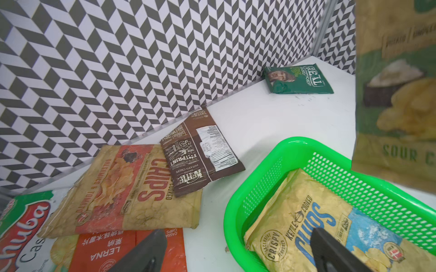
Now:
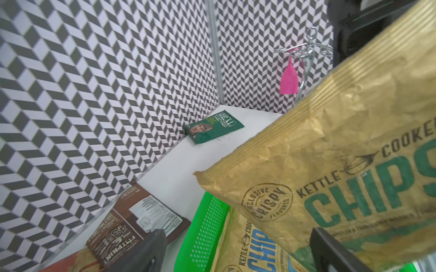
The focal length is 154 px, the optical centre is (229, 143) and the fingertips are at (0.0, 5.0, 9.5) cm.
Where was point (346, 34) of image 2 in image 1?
out of view
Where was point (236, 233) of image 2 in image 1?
[290, 204]
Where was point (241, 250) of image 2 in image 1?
[291, 224]
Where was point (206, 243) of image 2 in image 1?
[257, 196]
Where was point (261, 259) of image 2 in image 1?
[308, 243]
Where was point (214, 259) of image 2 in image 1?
[260, 215]
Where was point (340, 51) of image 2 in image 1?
out of view
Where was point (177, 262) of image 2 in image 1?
[230, 202]
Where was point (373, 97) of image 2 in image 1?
out of view
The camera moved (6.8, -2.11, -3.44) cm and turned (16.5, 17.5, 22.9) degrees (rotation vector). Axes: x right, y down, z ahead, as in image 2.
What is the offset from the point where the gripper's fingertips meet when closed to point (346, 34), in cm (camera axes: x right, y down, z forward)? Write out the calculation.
Same point in image 1: out of view, so can't triangulate
Depth by eye ≈ 13.8 cm
Right of the camera ≈ 10.5 cm
Down from the camera ≈ -9.3 cm
From the fingertips = (right, down, depth) − fingertips = (10.5, -9.3, 13.8) − (0.0, 5.0, 9.5) = (10.5, -14.3, 4.3) cm
Would the fingertips close on that exact spot? no
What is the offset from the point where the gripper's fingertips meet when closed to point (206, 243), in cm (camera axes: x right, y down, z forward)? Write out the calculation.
Same point in image 1: (257, 196)
Lens distortion: small
Without the rotation = (257, 196) rotated by (-16.5, -17.5, -22.9) degrees = (241, 241)
Disparity in x = 241 − 206 = 35 px
Pixels from centre = 241 − 229 = 12 px
Depth = (focal length × move right − pixels from centre × move ahead) ÷ disparity = (154 × 6.8 − 12 × (-3.44)) ÷ 35 = (1047.2 − (-41.28)) ÷ 35 = 1088.48 ÷ 35 = 31.1 cm
Right of the camera ≈ -4.8 cm
Down from the camera ≈ 19.0 cm
From the fingertips = (right, down, depth) − fingertips = (-4.8, 19.0, 31.1) − (0.0, 5.0, 9.5) = (-4.8, 14.0, 21.6) cm
Would the fingertips close on that exact spot? no
